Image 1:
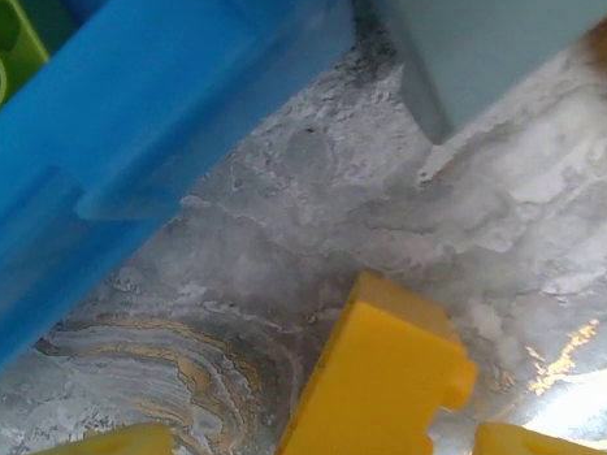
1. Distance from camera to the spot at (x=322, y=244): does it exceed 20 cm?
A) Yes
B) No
B
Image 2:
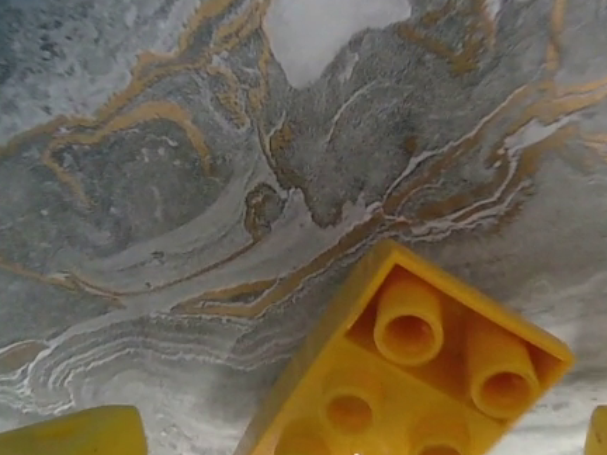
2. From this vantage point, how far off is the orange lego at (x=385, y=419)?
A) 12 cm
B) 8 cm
B
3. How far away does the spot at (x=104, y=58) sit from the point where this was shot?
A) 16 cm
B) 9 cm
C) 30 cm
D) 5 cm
B
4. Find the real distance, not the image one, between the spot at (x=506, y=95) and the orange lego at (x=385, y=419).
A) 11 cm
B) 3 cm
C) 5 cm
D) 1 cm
C
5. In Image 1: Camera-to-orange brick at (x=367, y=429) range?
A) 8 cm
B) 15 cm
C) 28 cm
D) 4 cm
A
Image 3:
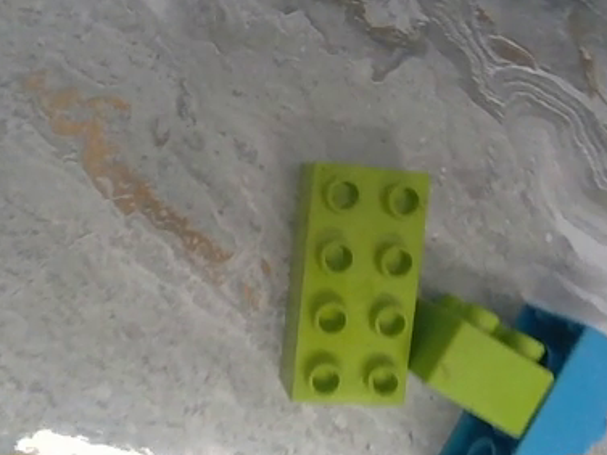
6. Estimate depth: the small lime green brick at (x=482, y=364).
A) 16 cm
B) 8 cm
A
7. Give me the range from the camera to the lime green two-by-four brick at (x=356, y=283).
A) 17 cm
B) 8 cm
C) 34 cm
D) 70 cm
A
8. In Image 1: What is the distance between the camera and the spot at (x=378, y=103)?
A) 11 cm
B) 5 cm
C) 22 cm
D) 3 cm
A
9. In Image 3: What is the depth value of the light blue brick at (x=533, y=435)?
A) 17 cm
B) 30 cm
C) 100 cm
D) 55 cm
A
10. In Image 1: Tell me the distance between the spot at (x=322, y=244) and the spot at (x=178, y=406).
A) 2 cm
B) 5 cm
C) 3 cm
B
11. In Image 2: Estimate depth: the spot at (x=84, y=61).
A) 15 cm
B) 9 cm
B
